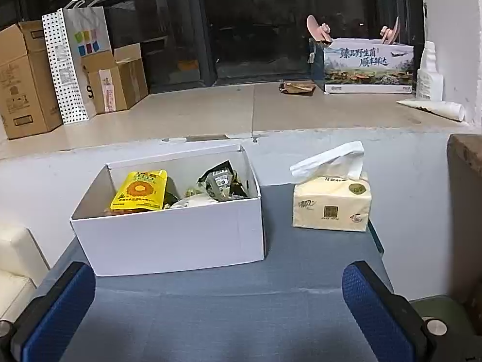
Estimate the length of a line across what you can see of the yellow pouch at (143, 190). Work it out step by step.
Actual span ≈ 8.4 cm
Opposite edges: (118, 190), (165, 190)
Span in the image = 165 − 118 = 47 px
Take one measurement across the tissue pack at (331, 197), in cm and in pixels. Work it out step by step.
Actual span ≈ 9.1 cm
Opposite edges: (331, 229), (332, 175)
Span in the image = √((332 − 331)² + (229 − 175)²) = 54 px
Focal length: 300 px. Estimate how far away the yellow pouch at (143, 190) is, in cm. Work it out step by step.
Depth = focal length × actual span / span in the image = 300 × 8.4 / 47 = 53.6 cm
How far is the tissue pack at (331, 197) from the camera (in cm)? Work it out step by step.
Depth = focal length × actual span / span in the image = 300 × 9.1 / 54 = 50.6 cm
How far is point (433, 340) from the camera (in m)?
0.057
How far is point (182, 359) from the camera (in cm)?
31.6
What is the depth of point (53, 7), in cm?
102.9
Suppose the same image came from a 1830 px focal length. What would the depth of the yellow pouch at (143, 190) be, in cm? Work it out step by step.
Depth = focal length × actual span / span in the image = 1830 × 8.4 / 47 = 327.1 cm
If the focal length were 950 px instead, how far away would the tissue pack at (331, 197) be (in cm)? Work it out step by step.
Depth = focal length × actual span / span in the image = 950 × 9.1 / 54 = 160.1 cm
